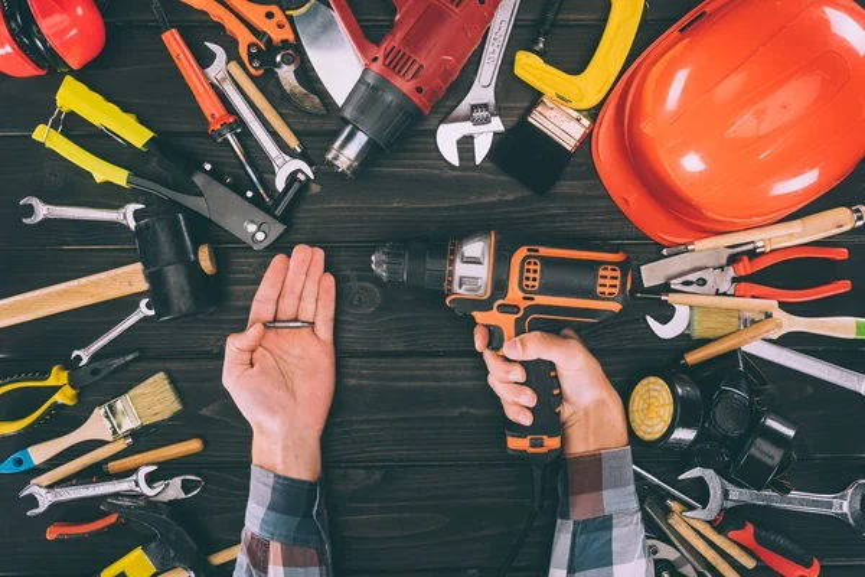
1. Estimate the distance from the camera to the pliers at (759, 290). Answer in a sentence.
It's roughly 66.4 centimetres from the lens.
2. Q: distance between the small wrench at (254, 123) and the silver spanner at (777, 501)? Tell me briefly.
Approximately 61.7 centimetres.
3. Checking: how far is the silver spanner at (777, 501) from my camera right now? Tell me briefly.
Roughly 67.1 centimetres from the viewpoint.
4. In terms of depth, which comes first from the camera: the point at (599, 465) or the point at (718, 152)? Answer in a sentence.
The point at (718, 152) is nearer the lens.
5. How far off is the small wrench at (254, 123) from whoever took this picture? Tell me briefly.
Maybe 66.7 centimetres.
6. Estimate how far from the lens the orange cordless drill is. Answer in a sentence.
It's roughly 61.5 centimetres from the lens.
7. Are the camera and the point at (16, 433) separated by more than 53 centimetres?
yes
